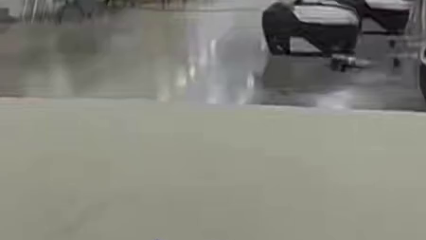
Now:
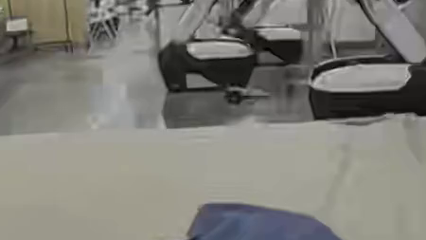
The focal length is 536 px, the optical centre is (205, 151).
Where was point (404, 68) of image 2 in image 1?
out of view
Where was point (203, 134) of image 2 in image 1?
[341, 116]
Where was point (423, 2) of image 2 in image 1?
out of view
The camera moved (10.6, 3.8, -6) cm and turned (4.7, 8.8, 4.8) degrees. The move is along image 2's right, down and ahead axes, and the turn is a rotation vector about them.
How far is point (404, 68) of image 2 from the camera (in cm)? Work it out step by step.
Same point in image 1: out of view, so can't triangulate
Estimated depth ≈ 248.4 cm
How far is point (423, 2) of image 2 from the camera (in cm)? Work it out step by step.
Same point in image 1: out of view, so can't triangulate
Estimated depth ≈ 420.7 cm
